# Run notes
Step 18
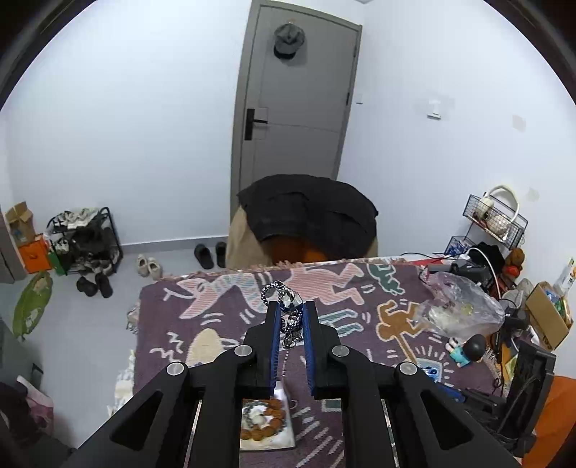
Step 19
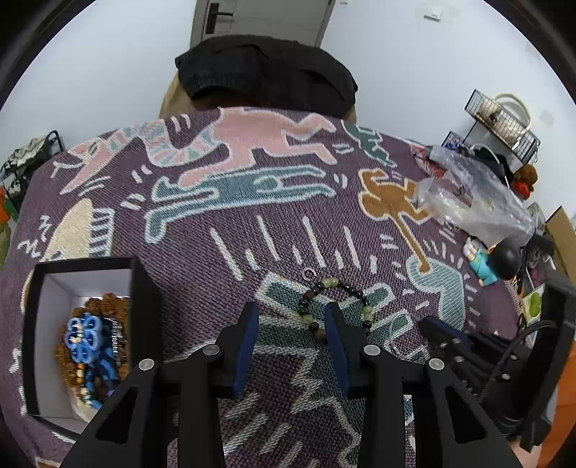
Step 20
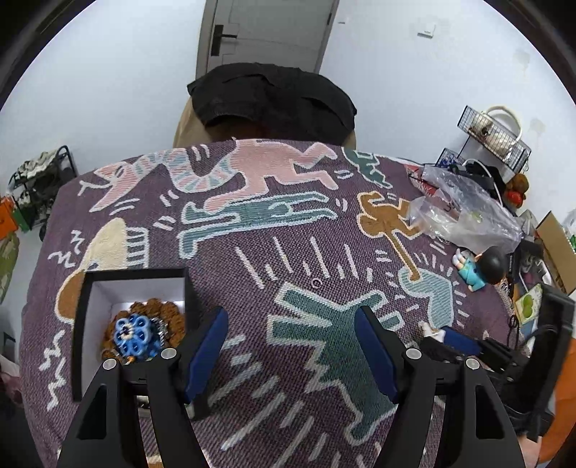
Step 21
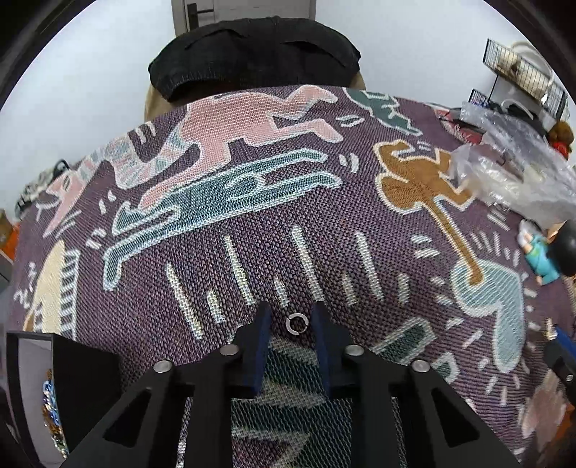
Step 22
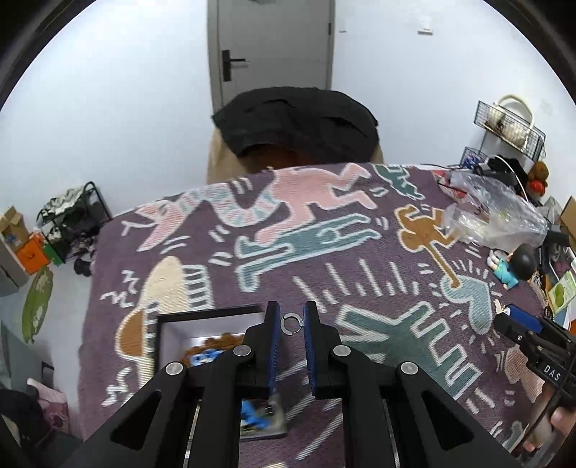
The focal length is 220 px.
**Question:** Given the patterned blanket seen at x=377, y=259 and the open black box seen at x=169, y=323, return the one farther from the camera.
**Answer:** The patterned blanket

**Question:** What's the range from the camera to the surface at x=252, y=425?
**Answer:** 5.5 inches

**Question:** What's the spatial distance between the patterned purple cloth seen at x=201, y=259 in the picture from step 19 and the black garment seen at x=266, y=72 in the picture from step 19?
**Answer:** 19.7 inches

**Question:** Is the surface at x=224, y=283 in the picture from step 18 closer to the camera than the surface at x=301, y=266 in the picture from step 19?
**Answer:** Nope

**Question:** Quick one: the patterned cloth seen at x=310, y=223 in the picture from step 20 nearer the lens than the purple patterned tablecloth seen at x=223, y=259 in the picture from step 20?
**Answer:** Nope

